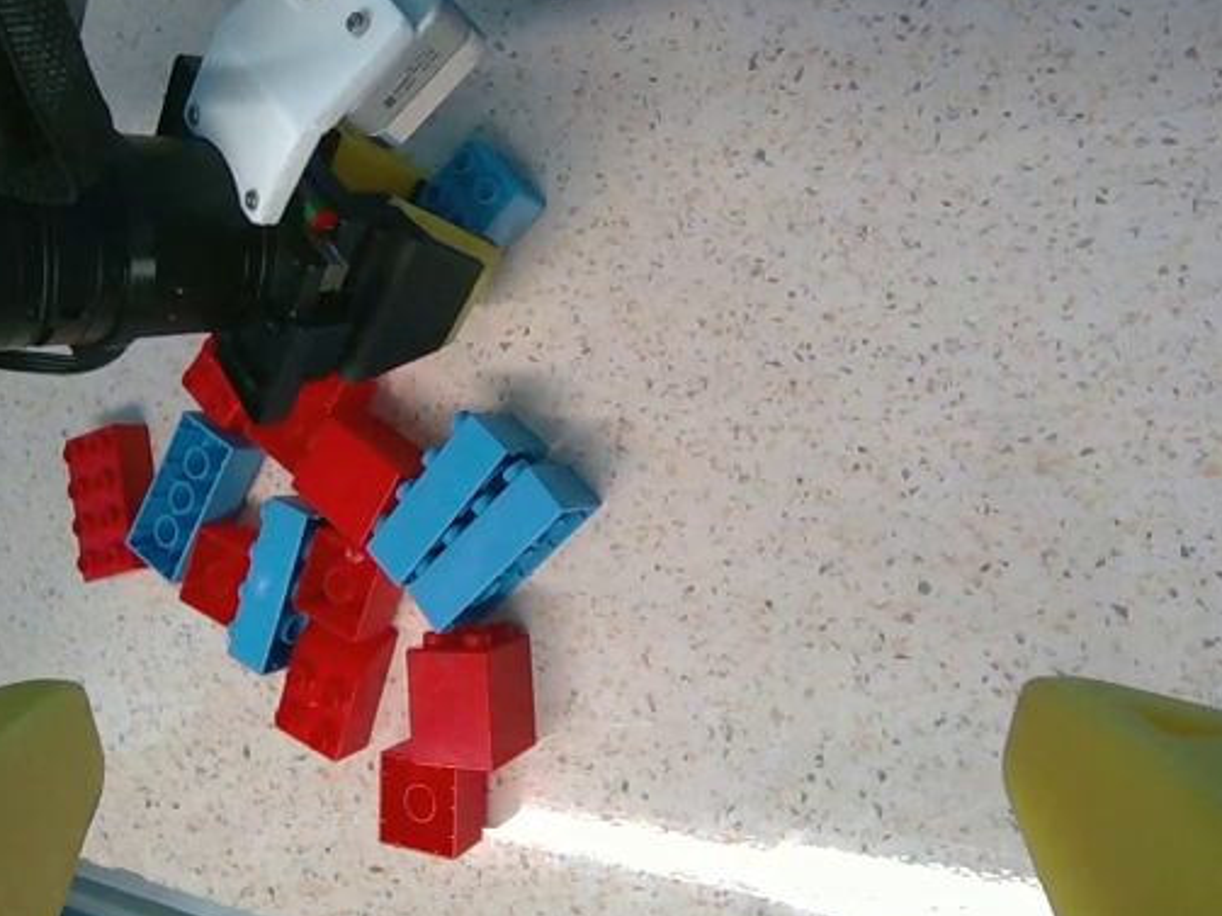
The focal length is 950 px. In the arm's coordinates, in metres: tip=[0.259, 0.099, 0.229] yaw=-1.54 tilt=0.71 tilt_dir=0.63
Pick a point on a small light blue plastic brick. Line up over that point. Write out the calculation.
Small light blue plastic brick: at (205, 477)
Going straight down, the gripper lands at: (858, 555)
Offset right in the picture ~ -0.246 m
Offset up in the picture ~ 0.026 m
Picture right, in the arm's axes = (cos(yaw), sin(yaw)) = (cos(-1.54), sin(-1.54)) = (0.031, -1.000)
Picture up, in the arm's axes = (-sin(yaw), cos(yaw)) = (1.000, 0.031)
Move = offset right * picture right + offset up * picture up = -0.246 * (0.031, -1.000) + 0.026 * (1.000, 0.031) = (0.018, 0.247) m
New position = tip + move = (0.259, 0.099) + (0.018, 0.247) = (0.277, 0.346) m
Length of the move = sqrt(0.018**2 + 0.247**2) = 0.248 m
Lined up before moving (within 0.02 m)? 0.248 >= 0.02, so no
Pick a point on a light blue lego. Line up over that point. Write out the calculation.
Light blue lego: at (266, 628)
Going straight down, the gripper lands at: (858, 555)
Offset right in the picture ~ -0.204 m
Offset up in the picture ~ -0.030 m
Picture right, in the arm's axes = (cos(yaw), sin(yaw)) = (cos(-1.54), sin(-1.54)) = (0.031, -1.000)
Picture up, in the arm's axes = (-sin(yaw), cos(yaw)) = (1.000, 0.031)
Move = offset right * picture right + offset up * picture up = -0.204 * (0.031, -1.000) + (-0.030) * (1.000, 0.031) = (-0.036, 0.203) m
New position = tip + move = (0.259, 0.099) + (-0.036, 0.203) = (0.223, 0.302) m
Length of the move = sqrt((-0.036)**2 + 0.203**2) = 0.206 m
Lined up before moving (within 0.02 m)? 0.206 >= 0.02, so no
